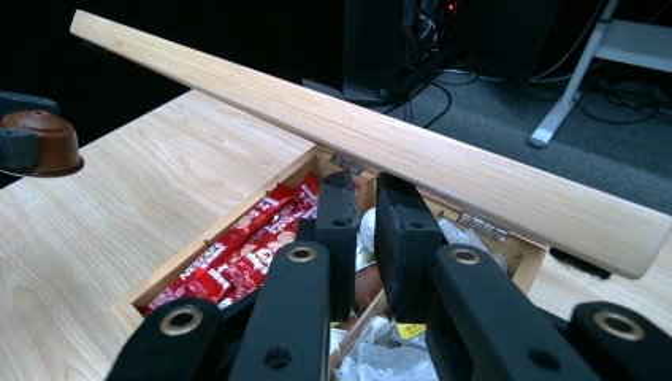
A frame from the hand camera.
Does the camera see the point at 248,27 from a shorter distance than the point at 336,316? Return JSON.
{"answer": false}
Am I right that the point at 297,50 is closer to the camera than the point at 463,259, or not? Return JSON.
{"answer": false}
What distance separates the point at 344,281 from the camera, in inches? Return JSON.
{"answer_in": 3.1}
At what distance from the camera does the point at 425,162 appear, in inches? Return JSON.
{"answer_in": 3.2}
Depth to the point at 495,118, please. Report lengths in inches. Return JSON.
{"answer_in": 60.7}
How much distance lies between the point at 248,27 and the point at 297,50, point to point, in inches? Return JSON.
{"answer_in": 8.4}
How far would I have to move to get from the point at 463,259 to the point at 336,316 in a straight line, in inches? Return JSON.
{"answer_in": 1.3}
